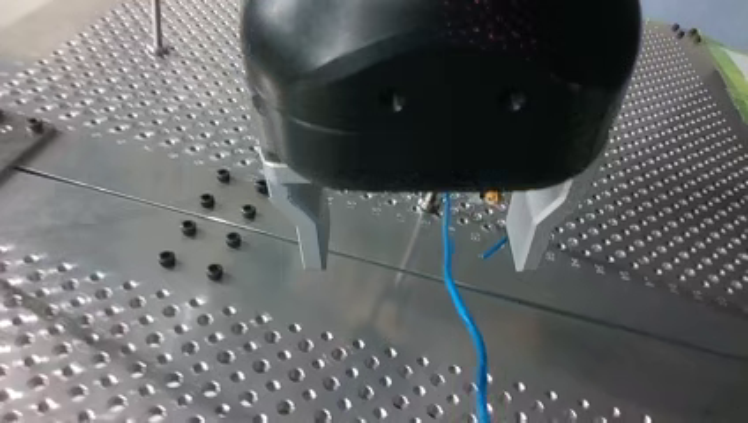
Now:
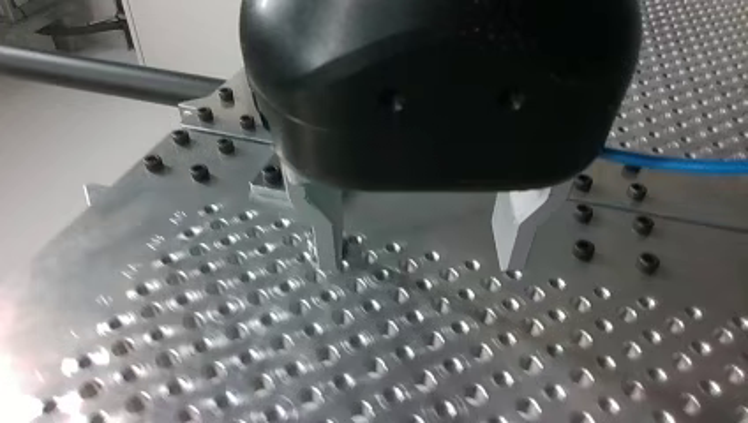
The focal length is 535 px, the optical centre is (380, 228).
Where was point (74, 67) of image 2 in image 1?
out of view
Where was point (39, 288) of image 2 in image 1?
out of view
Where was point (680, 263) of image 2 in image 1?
[246, 272]
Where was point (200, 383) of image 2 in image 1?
out of view
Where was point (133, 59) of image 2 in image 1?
out of view
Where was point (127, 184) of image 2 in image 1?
out of view
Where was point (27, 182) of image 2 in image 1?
out of view
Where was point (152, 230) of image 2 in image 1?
out of view
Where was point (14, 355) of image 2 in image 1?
out of view
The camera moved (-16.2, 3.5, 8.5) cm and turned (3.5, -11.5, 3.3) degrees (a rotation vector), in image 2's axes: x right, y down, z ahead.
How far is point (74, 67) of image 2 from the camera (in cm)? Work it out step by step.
In image 1: out of view, so can't triangulate
Estimated depth ≈ 47.4 cm
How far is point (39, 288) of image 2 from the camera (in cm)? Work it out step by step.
In image 1: out of view, so can't triangulate
Estimated depth ≈ 24.2 cm
